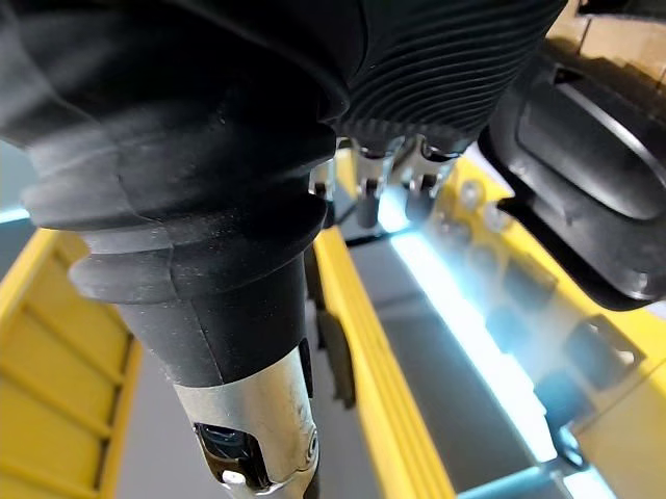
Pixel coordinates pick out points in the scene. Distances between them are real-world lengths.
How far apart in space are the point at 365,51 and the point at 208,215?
0.047m

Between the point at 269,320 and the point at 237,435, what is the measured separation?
39mm

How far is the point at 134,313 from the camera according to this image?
0.073 metres

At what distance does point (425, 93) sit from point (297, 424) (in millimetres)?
107

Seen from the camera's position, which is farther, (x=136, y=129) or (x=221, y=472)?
(x=221, y=472)

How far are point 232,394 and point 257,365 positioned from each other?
0.011 meters

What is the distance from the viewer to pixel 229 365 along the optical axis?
0.277 ft

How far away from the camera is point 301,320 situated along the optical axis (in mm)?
95

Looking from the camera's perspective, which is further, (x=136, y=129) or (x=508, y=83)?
(x=508, y=83)

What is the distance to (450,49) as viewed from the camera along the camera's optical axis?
72 mm

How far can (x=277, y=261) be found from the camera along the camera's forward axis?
0.069 meters

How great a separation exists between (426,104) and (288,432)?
0.108 m

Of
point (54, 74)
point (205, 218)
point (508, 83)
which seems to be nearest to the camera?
point (54, 74)

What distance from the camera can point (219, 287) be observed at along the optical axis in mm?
67

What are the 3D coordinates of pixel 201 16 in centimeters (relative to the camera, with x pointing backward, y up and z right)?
(-4.4, 3.4, -1.7)

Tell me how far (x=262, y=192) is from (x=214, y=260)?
0.017m

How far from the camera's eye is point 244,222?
0.211 ft

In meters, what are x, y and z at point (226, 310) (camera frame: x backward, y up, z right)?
(-0.076, -0.012, -0.024)

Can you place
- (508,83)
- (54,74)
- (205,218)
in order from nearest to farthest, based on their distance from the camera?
(54,74), (205,218), (508,83)

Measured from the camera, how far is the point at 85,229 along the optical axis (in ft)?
0.196

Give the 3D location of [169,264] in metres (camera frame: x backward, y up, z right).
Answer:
(-0.065, -0.001, -0.032)

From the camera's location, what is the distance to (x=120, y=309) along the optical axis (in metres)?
0.073

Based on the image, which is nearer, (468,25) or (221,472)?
(468,25)
